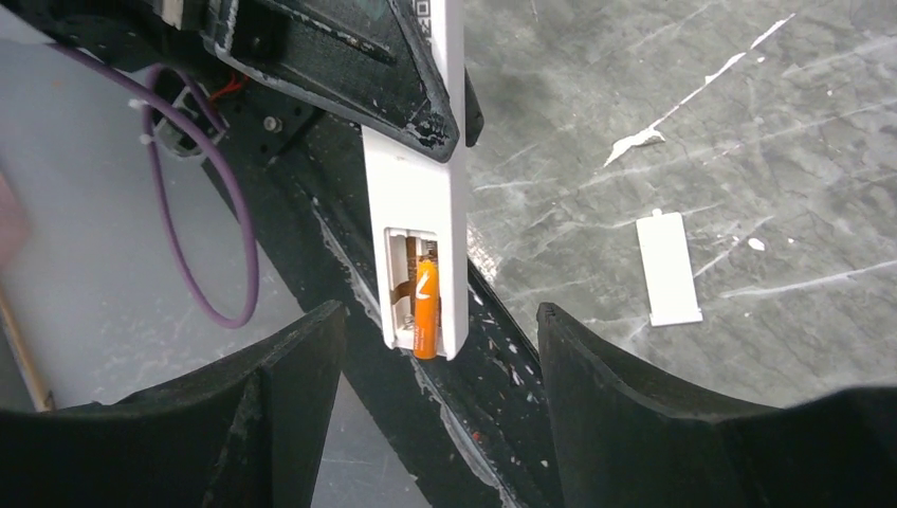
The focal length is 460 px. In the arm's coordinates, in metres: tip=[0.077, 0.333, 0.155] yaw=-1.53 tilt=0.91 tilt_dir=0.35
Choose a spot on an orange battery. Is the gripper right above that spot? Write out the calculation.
Orange battery: at (427, 272)
Where the gripper would land: (536, 277)
Offset right in the image ≈ -0.020 m
Offset up in the image ≈ 0.010 m
Image right, in the arm's axes = (cos(yaw), sin(yaw)) = (cos(-1.53), sin(-1.53)) = (0.041, -0.999)
Image up, in the arm's axes = (-sin(yaw), cos(yaw)) = (0.999, 0.041)
Move = offset right × image right + offset up × image up = -0.020 × (0.041, -0.999) + 0.010 × (0.999, 0.041) = (0.009, 0.020) m
Target = tip + move = (0.077, 0.333) + (0.009, 0.020) = (0.086, 0.353) m
Distance to move = √(0.009² + 0.020²) = 0.022 m
Lined up (within 0.02 m)? 0.022 ≥ 0.02, so no
